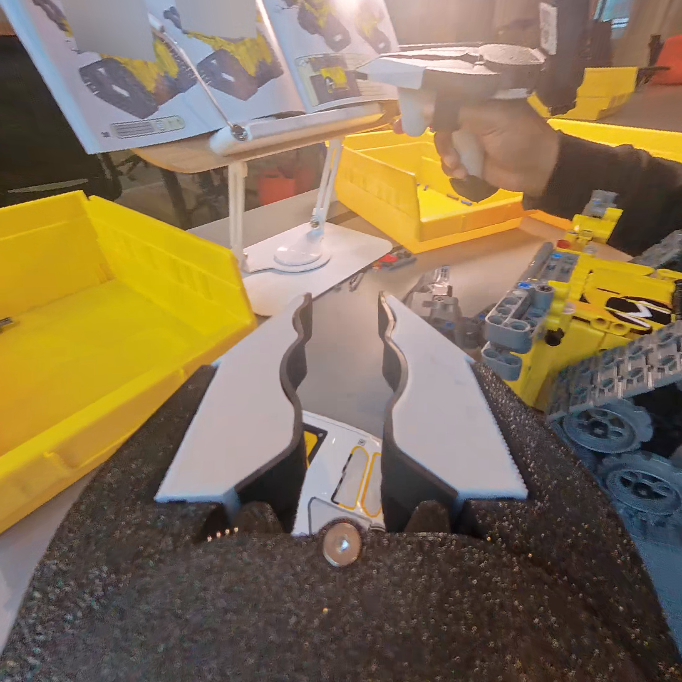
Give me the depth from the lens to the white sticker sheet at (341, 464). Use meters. 0.219 m
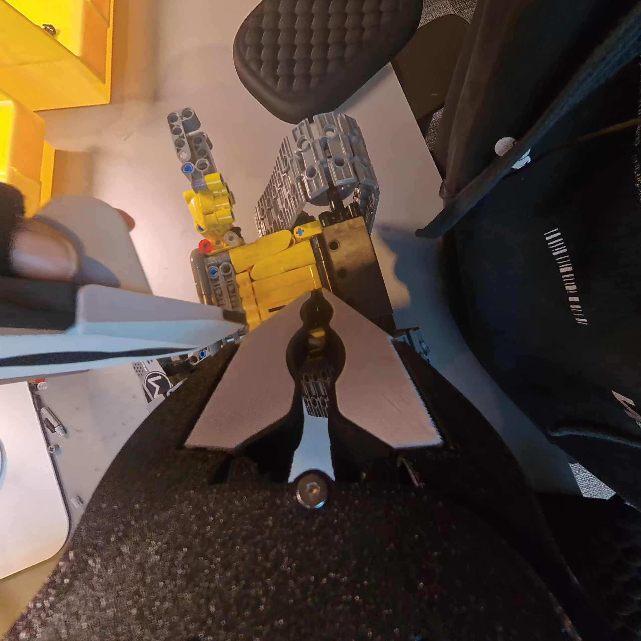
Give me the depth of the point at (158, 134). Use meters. 0.280 m
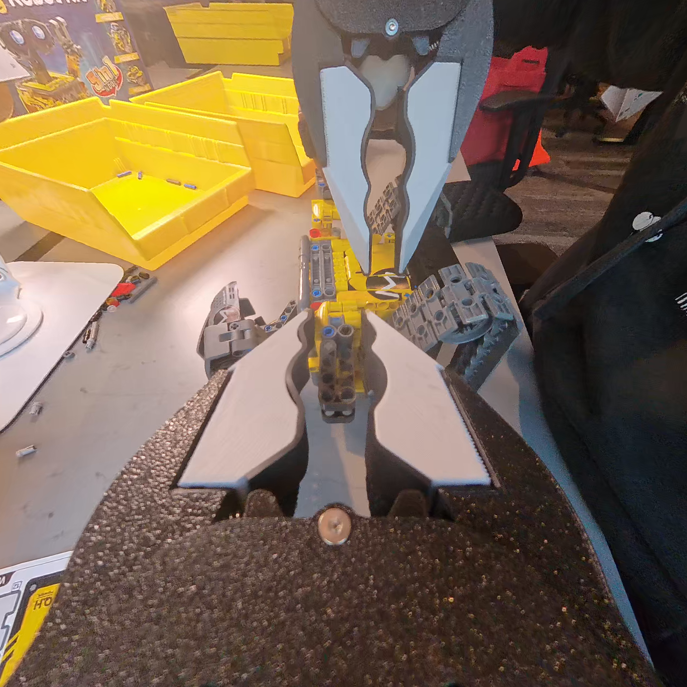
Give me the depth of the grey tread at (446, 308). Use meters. 0.142 m
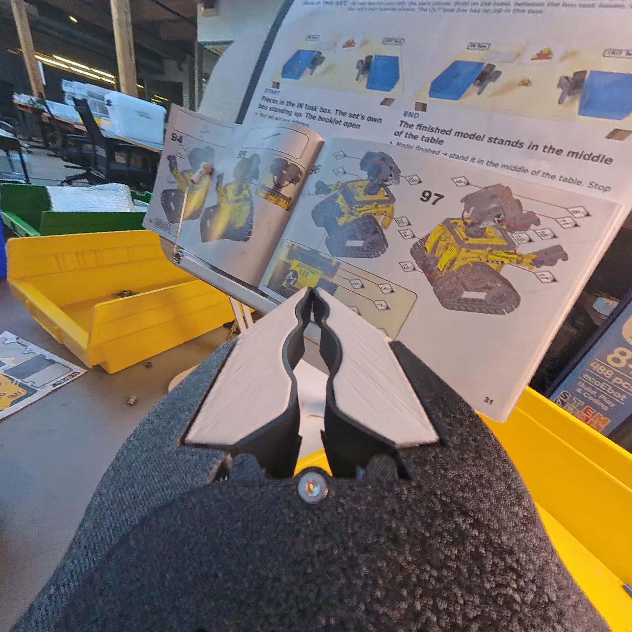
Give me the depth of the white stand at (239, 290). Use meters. 0.207 m
